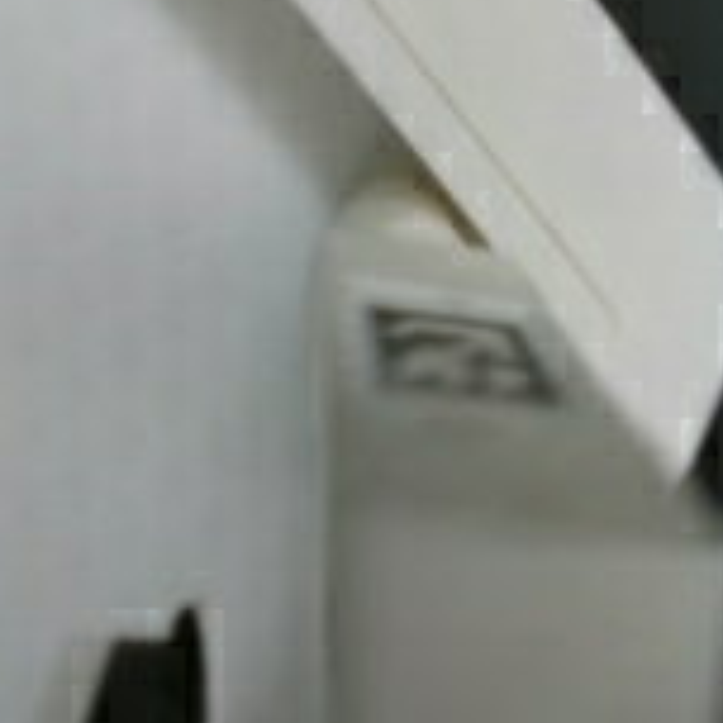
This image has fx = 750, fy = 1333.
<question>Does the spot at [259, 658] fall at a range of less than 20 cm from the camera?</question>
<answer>yep</answer>
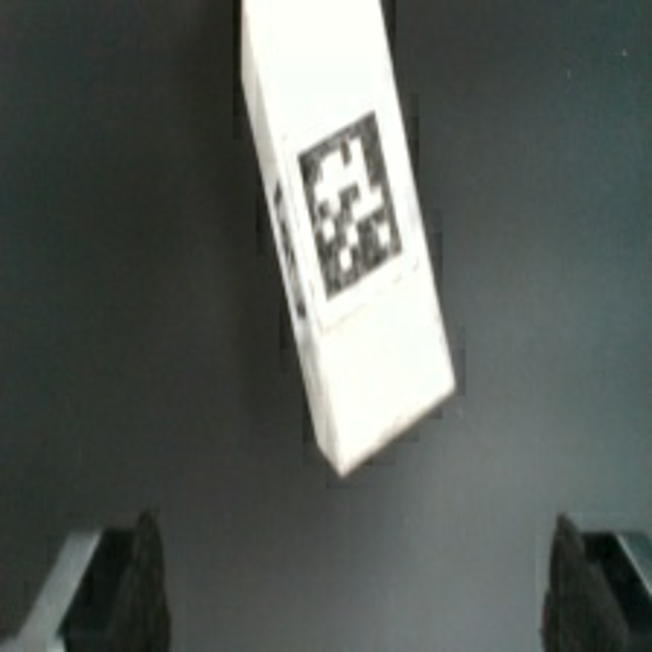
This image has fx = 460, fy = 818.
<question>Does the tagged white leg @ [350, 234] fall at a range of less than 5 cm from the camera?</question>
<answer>nope</answer>
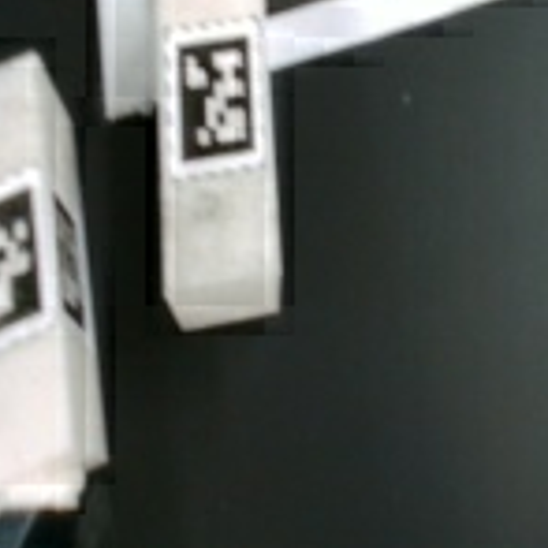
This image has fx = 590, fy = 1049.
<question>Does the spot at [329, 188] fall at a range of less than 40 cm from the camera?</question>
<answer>yep</answer>
